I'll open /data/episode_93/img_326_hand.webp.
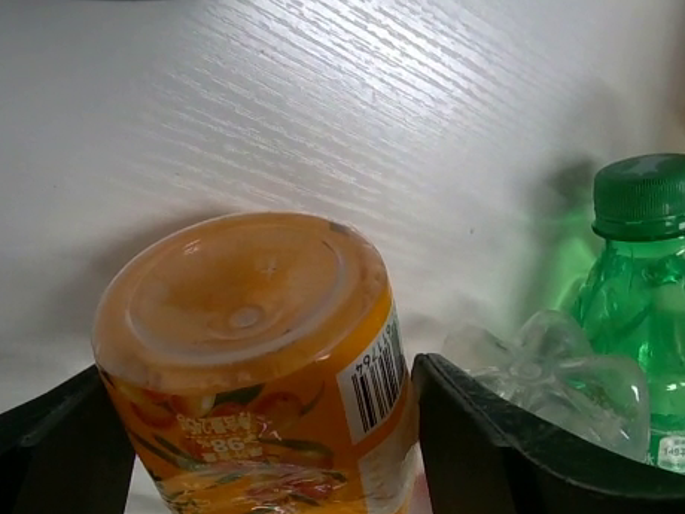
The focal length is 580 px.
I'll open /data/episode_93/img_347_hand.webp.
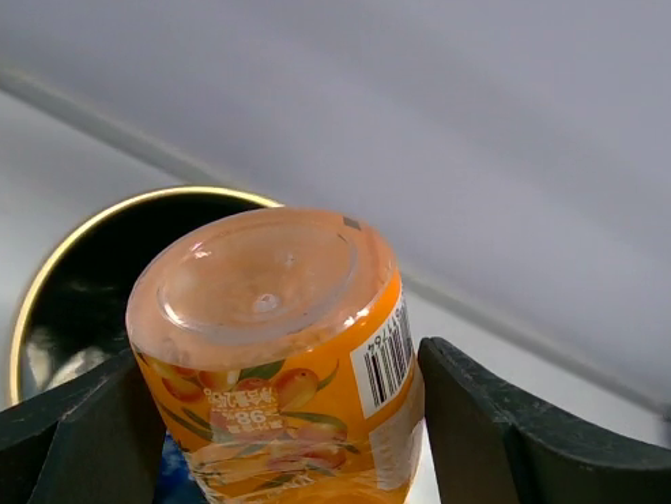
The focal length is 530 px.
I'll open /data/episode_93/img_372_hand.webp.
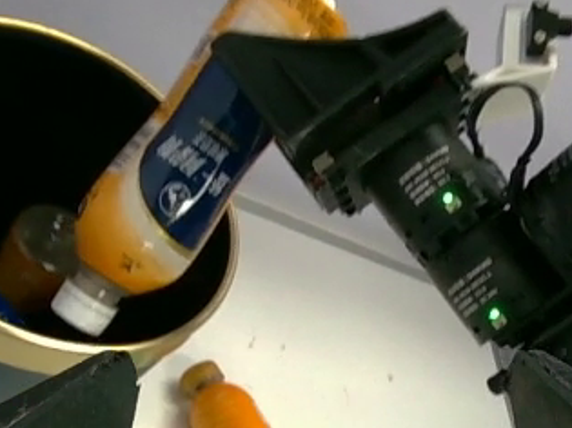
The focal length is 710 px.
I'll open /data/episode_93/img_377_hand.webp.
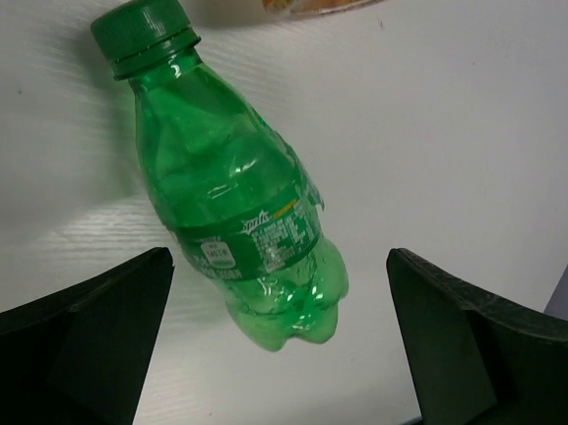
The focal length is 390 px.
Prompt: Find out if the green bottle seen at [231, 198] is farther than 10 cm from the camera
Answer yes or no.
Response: Yes

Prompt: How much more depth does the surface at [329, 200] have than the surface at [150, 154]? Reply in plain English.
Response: Around 9.5 cm, I think.

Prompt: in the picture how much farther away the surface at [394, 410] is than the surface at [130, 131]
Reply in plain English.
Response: The surface at [394, 410] is 22.9 cm farther back.

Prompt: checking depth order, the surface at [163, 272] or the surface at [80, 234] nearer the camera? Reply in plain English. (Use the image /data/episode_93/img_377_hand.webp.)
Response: The surface at [163, 272], by the look of it.

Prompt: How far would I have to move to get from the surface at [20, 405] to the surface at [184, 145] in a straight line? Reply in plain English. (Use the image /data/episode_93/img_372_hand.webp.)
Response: 27.4 cm or so.

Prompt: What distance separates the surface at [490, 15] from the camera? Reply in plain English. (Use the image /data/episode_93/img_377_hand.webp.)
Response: Roughly 23.9 cm from the viewpoint.

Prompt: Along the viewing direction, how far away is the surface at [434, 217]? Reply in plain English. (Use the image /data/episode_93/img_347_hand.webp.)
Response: Its depth is about 65.3 cm.

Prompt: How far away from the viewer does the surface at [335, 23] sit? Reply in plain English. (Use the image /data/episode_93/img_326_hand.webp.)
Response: Somewhere near 15.8 cm.

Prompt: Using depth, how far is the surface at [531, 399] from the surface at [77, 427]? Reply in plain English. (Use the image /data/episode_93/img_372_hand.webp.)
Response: Somewhere around 8.3 cm.

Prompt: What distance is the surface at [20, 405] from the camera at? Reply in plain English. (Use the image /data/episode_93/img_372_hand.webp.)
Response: 11.2 cm, roughly.

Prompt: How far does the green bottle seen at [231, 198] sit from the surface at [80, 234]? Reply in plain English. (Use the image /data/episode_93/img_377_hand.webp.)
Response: It comes to 7.7 cm.

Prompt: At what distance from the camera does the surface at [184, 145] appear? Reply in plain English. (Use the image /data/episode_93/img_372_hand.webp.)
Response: It's 37.8 cm away.

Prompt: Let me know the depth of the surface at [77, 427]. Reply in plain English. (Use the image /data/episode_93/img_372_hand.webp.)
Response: I'd say 12.1 cm.

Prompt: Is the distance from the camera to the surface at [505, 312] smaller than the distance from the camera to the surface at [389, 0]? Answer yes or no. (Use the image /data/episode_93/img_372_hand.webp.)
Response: Yes

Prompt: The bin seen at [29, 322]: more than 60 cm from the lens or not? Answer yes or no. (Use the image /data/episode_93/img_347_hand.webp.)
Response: No

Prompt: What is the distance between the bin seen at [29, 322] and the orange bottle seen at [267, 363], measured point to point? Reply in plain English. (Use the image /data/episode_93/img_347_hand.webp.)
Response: It's about 19.6 cm.

